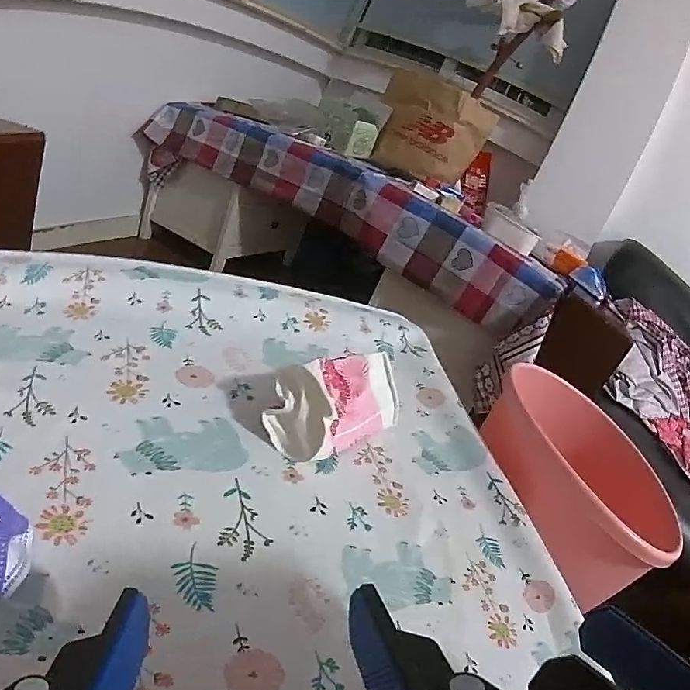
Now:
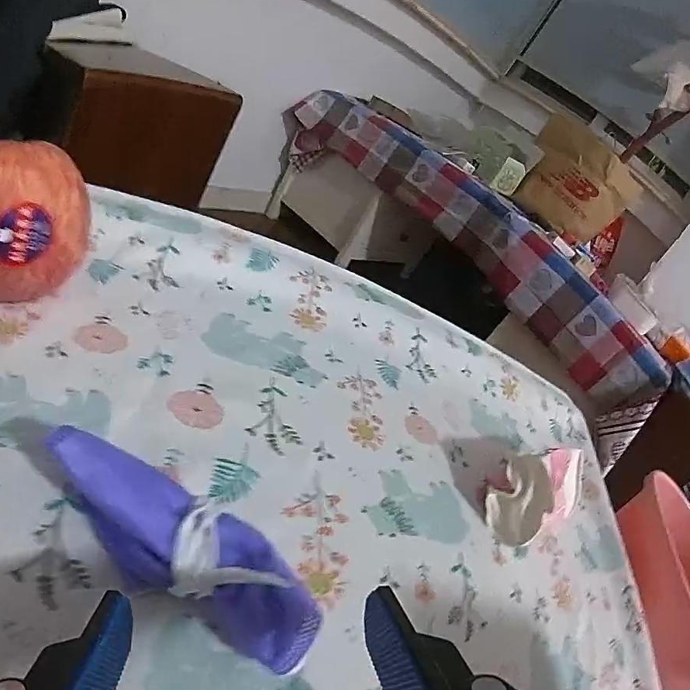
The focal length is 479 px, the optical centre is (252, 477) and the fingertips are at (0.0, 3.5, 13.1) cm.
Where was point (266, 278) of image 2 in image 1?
[40, 287]
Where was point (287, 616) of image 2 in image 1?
out of view
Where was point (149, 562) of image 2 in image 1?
out of view
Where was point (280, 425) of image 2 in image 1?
[36, 403]
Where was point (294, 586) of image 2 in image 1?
[5, 520]
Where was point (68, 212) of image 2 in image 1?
out of view
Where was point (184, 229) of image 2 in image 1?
out of view
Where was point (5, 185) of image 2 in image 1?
out of view
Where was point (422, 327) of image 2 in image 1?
[204, 288]
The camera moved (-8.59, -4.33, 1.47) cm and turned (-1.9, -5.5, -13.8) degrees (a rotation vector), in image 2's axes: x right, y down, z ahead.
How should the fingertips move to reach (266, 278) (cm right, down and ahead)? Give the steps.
In image 1: (40, 287)
Lens distortion: too large to triangulate
Depth by eye ≈ 26.7 cm
Right of the camera ≈ 0.8 cm
Down from the camera ≈ -11.8 cm
Offset = (right, down, depth) - fingertips = (0.8, -11.8, 26.7) - (0.0, 3.5, 13.1) = (0.8, -15.3, 13.6) cm
Between the fingers? no
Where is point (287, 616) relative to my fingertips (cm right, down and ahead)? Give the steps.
In image 1: out of view, so can't triangulate
Depth by eye ≈ 13.3 cm
Right of the camera = (x - centre x) · depth / focal length = (287 - 252) · 13.3 / 479 = 1.0 cm
Down from the camera = (y - centre y) · depth / focal length = (616 - 477) · 13.3 / 479 = 3.9 cm
Offset = (right, down, depth) - fingertips = (1.0, 3.9, 13.3) - (0.0, 3.5, 13.1) = (1.0, 0.4, 0.2) cm
Between the fingers? yes
